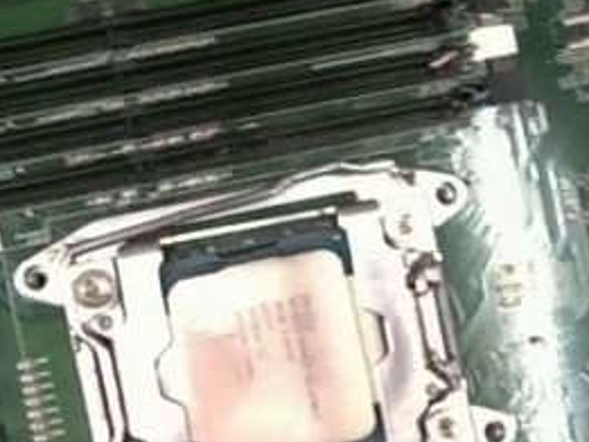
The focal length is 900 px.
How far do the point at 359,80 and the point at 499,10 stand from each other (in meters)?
0.033

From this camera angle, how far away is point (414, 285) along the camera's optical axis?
200 mm

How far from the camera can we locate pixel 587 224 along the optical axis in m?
0.212

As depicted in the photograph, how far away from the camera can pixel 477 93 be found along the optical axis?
0.195m

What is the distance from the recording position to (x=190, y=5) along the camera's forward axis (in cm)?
20.0

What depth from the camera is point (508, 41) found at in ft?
0.634

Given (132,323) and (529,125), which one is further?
(529,125)

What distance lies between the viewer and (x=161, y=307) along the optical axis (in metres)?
0.192

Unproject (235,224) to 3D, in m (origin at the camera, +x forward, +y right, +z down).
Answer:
(0.197, -0.013, 0.001)

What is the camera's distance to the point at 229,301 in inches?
7.57

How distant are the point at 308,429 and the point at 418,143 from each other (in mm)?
69

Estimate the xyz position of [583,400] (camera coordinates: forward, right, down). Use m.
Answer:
(0.209, 0.067, 0.042)

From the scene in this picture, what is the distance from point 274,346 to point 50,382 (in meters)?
0.050

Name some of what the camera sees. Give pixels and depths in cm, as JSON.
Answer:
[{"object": "covered cpu", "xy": [276, 357], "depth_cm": 19.3}]

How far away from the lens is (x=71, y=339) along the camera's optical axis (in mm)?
195

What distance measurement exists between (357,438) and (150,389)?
1.83 inches
